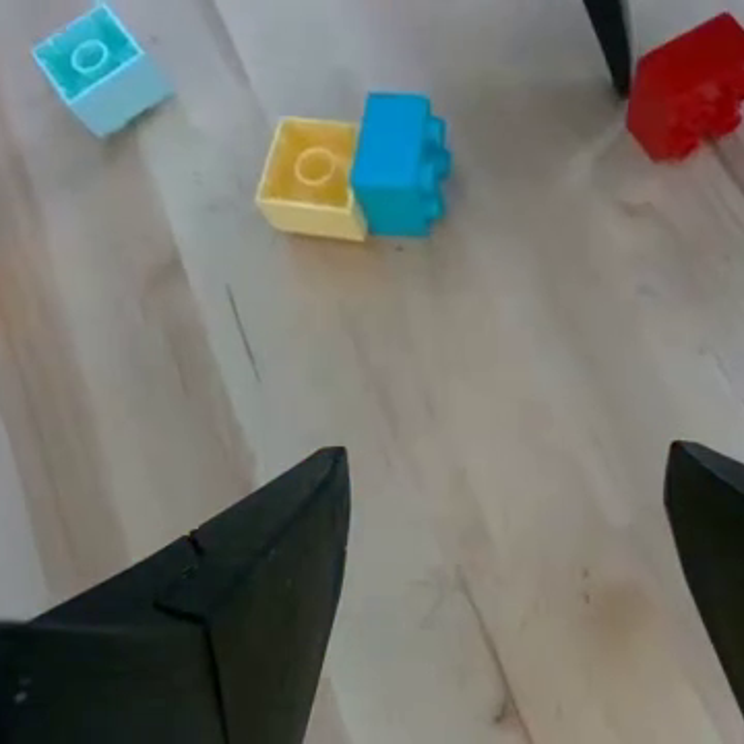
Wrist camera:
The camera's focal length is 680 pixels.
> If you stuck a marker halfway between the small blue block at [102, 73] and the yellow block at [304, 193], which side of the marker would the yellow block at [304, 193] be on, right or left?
right
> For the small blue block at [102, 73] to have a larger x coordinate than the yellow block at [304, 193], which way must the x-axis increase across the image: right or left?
left
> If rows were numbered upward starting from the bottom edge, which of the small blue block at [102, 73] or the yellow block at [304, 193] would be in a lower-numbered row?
the yellow block
